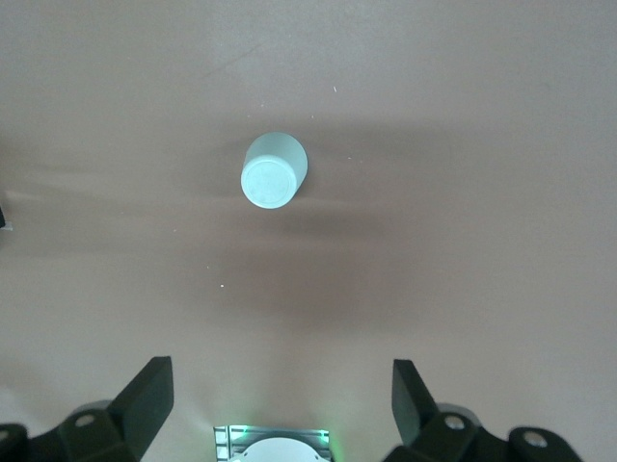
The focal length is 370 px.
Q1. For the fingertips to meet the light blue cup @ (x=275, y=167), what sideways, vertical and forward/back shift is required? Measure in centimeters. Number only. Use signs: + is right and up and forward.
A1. -2.2, +9.9, +21.6

